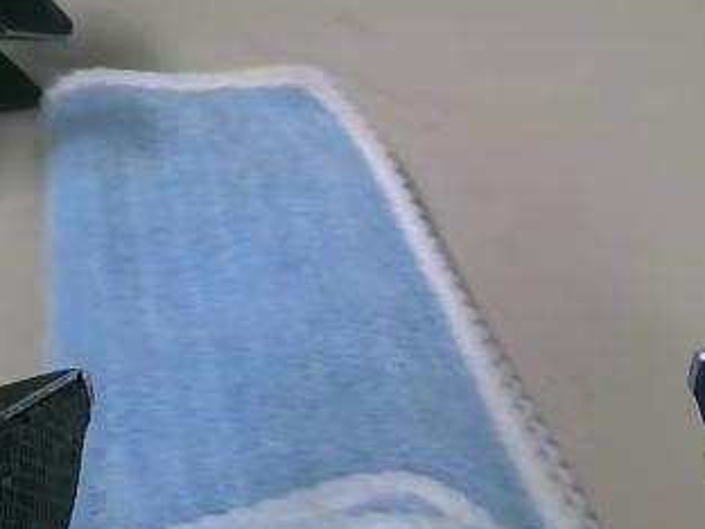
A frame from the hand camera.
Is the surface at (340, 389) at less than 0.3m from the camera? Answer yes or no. yes
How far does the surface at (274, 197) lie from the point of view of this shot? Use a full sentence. Measured from the camera, the surface at (274, 197) is 0.282m away.
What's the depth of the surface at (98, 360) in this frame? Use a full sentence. The surface at (98, 360) appears at a camera distance of 0.227m.
